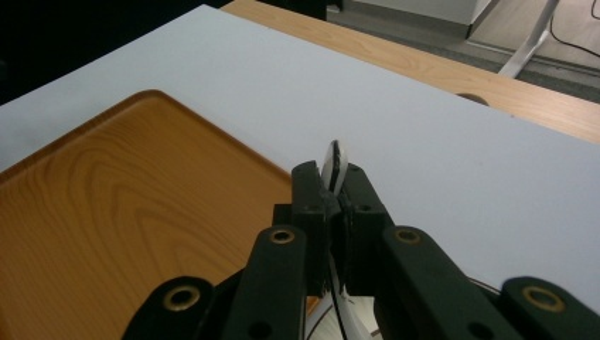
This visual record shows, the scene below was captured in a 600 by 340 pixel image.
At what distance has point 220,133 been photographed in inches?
14.50

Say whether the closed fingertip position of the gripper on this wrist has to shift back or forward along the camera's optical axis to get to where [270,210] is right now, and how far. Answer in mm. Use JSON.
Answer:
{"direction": "forward", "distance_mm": 185}

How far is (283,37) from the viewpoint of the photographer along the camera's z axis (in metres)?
0.51

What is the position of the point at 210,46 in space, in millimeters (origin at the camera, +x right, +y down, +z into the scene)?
(-151, -209, 519)

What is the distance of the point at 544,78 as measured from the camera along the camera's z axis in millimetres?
1338

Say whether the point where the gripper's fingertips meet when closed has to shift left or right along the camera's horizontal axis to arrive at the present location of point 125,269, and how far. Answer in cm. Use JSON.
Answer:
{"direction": "left", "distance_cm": 16.6}

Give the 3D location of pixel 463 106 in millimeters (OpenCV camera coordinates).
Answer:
(196, -74, 365)

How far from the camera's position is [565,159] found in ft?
1.00

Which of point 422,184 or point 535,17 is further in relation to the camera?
point 535,17

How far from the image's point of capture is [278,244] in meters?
0.07

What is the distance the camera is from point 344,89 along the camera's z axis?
0.41m

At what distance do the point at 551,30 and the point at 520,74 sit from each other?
15.63 inches

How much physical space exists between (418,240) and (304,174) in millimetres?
41

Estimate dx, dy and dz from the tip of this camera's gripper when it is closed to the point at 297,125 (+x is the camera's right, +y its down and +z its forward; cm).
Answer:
(-1.1, -6.0, 26.1)

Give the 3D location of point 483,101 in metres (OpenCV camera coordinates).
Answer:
(0.237, -0.088, 0.394)

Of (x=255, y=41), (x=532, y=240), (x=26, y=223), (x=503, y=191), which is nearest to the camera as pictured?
(x=532, y=240)

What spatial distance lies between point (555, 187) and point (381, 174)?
159 millimetres

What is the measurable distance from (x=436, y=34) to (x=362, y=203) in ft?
5.91

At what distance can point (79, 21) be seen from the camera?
2.090 ft

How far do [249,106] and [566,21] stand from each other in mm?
1958

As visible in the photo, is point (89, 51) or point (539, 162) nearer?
point (539, 162)

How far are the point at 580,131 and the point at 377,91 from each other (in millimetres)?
235

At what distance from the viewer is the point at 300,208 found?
3.10 inches

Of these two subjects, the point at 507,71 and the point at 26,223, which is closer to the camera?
the point at 26,223

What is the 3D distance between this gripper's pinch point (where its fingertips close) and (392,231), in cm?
4.2

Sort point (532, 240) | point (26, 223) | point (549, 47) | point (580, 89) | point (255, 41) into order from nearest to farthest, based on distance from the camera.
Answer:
point (532, 240) < point (26, 223) < point (255, 41) < point (580, 89) < point (549, 47)

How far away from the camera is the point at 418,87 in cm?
39.6
